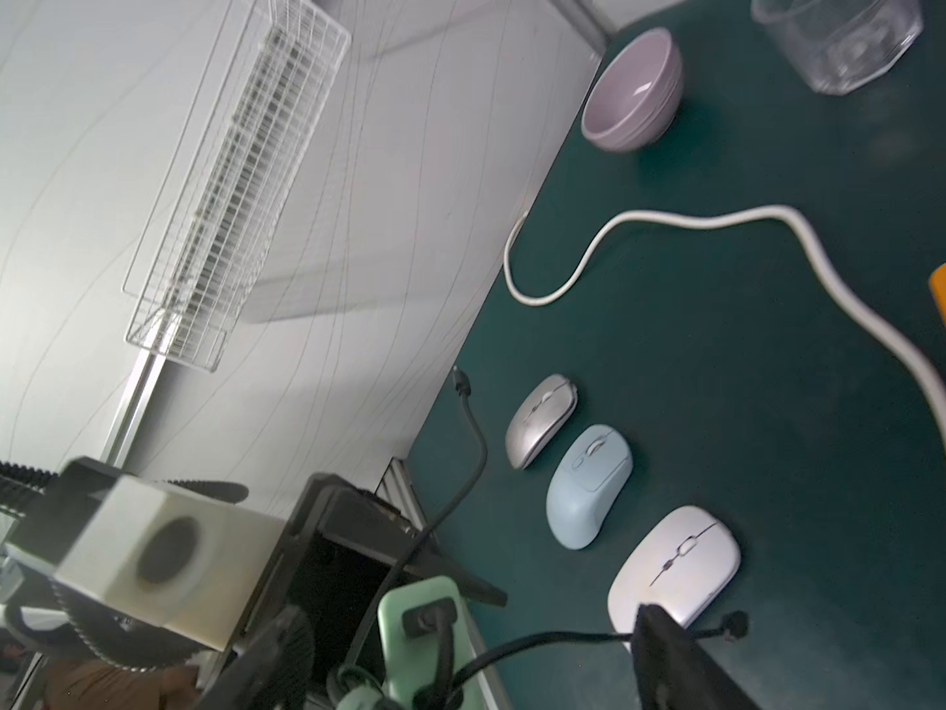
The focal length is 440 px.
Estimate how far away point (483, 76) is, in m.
0.638
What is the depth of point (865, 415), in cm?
27.1
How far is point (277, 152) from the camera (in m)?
0.560
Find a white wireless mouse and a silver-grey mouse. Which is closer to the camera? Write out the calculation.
White wireless mouse: at (683, 562), depth: about 30.9 cm
Silver-grey mouse: at (548, 406), depth: about 47.2 cm
Depths: 30.9 < 47.2
Answer: white wireless mouse
